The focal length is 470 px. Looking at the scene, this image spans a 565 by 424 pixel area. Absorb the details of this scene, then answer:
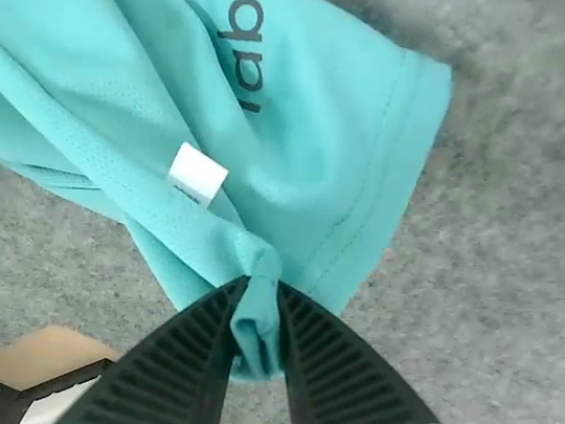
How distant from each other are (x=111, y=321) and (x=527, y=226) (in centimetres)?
19.1

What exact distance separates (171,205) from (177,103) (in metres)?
0.039

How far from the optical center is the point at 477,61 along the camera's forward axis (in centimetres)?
16.5

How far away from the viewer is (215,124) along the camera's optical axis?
157 millimetres

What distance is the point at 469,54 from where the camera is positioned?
16.4 cm

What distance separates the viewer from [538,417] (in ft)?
0.788

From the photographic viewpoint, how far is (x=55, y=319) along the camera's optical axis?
229 mm

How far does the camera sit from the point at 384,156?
0.491 feet

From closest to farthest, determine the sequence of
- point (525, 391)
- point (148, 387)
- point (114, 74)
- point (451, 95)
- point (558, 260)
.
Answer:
point (148, 387) < point (114, 74) < point (451, 95) < point (558, 260) < point (525, 391)

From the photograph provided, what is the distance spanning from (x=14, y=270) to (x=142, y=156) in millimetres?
114

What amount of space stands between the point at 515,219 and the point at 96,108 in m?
0.162

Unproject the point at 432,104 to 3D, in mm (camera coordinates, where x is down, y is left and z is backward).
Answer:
(-34, -47, -147)

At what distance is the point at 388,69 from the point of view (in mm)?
146

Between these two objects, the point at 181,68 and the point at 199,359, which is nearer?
the point at 199,359

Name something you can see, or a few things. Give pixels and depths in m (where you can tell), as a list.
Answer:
- small white tag (197,175)
- teal shirt (292,141): 0.154 m

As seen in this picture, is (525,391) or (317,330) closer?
(317,330)

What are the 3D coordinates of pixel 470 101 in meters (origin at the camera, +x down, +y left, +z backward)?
(-0.040, -0.068, -0.171)

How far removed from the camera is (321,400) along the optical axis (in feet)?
0.286
